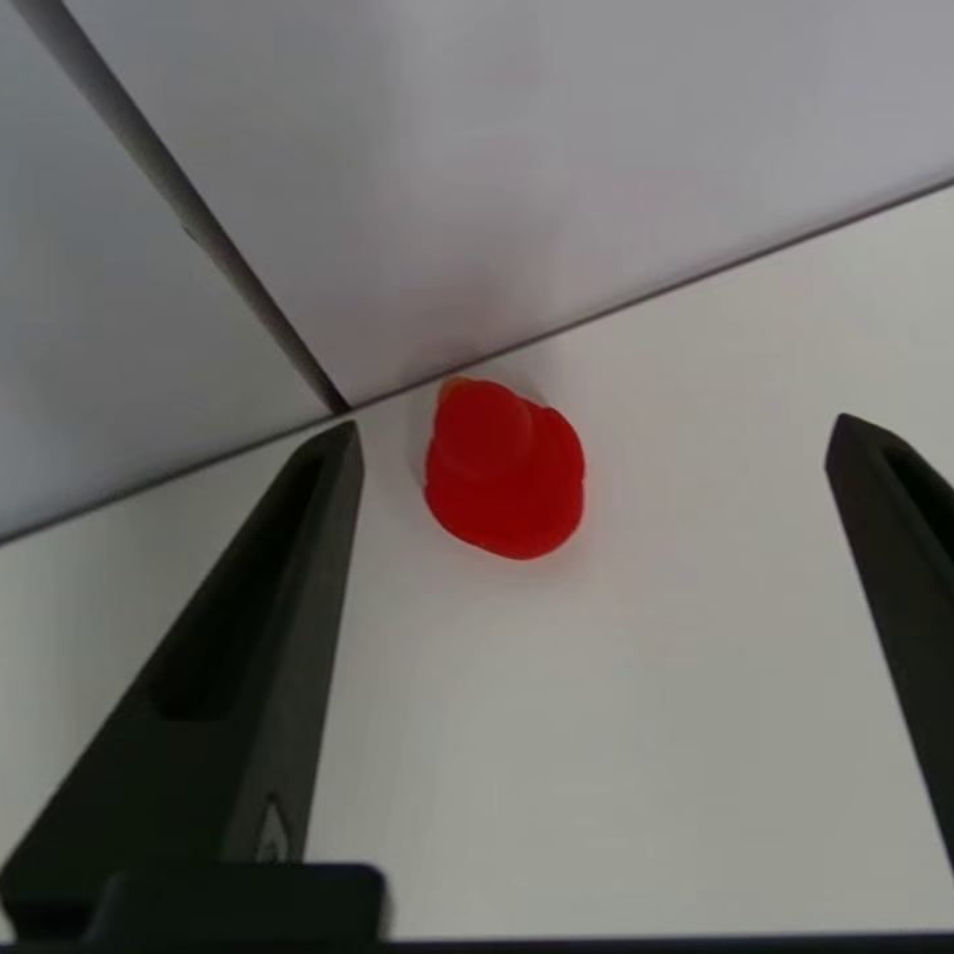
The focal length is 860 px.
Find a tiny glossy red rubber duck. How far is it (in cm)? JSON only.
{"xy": [506, 461], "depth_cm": 22.7}
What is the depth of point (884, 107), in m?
0.229
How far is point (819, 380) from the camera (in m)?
0.274
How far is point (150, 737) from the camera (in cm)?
7.5
